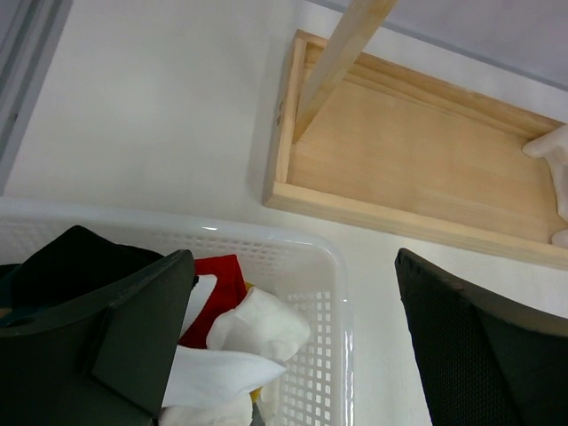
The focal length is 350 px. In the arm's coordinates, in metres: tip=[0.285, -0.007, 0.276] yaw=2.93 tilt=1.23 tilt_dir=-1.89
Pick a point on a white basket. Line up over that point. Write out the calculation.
White basket: at (298, 266)
Spot straight below the gripper: (233, 299)
Offset right in the image ≈ 0.066 m
Offset up in the image ≈ 0.036 m
Image right, in the arm's axes = (cos(yaw), sin(yaw)) = (cos(2.93), sin(2.93)) = (-0.978, 0.210)
Image up, in the arm's axes = (-sin(yaw), cos(yaw)) = (-0.210, -0.978)
Move = offset right × image right + offset up × image up = 0.066 × (-0.978, 0.210) + 0.036 × (-0.210, -0.978) = (-0.072, -0.021) m
Target = tip + move = (0.285, -0.007) + (-0.072, -0.021) = (0.213, -0.028) m
Length of the move = √((-0.072)² + (-0.021)²) = 0.075 m
Already lined up (within 0.02 m)? 0.075 ≥ 0.02, so no
